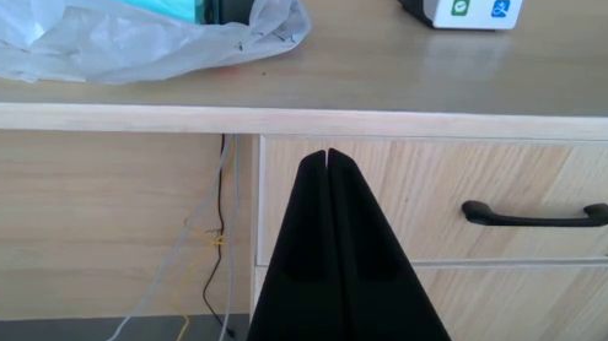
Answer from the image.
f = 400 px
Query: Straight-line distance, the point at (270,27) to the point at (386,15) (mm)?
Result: 186
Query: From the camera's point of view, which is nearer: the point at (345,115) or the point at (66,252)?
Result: point at (345,115)
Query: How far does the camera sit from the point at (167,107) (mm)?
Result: 252
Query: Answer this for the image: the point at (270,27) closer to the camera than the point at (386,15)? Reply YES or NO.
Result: YES
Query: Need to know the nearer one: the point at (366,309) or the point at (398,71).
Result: point at (366,309)
